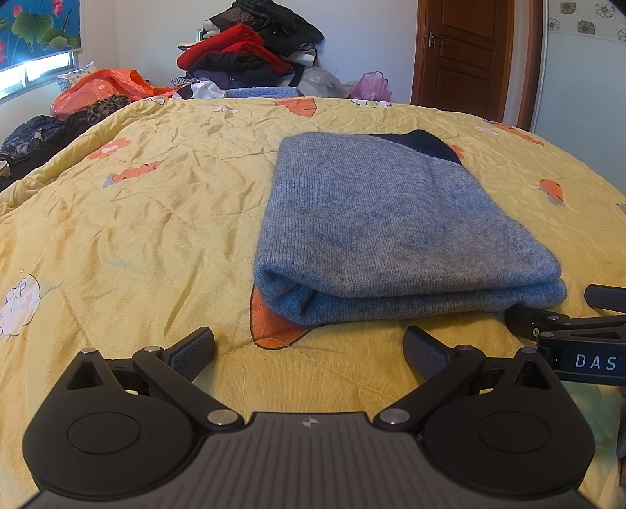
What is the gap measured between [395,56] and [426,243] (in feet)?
7.880

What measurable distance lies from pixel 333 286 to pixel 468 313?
86 mm

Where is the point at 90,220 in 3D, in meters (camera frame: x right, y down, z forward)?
(-0.218, -0.040, 0.231)

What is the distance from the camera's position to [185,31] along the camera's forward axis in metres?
1.739

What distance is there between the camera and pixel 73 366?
0.068 m

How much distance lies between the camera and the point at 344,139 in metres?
0.256

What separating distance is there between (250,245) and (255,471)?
17.4 centimetres

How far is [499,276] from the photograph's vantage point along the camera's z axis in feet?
0.468

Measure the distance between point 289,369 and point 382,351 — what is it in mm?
47

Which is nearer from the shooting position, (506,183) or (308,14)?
(506,183)

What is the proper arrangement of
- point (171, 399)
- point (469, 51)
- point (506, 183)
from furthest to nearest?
1. point (469, 51)
2. point (506, 183)
3. point (171, 399)

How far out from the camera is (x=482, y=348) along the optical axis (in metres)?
0.137

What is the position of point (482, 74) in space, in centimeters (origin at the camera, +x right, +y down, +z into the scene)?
(146.3, -157.3, 177.9)

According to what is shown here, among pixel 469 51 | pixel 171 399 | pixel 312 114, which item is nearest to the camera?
pixel 171 399

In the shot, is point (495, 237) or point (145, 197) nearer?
point (495, 237)

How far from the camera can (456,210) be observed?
0.204 metres

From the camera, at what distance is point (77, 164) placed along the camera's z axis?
387 millimetres

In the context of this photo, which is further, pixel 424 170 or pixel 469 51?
pixel 469 51

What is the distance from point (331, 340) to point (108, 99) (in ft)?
2.869

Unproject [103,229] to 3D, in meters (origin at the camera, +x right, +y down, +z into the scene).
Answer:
(-0.184, -0.028, 0.215)

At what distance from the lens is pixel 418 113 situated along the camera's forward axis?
58.2 centimetres

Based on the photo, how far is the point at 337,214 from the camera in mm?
180

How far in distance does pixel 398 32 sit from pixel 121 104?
84.05 inches
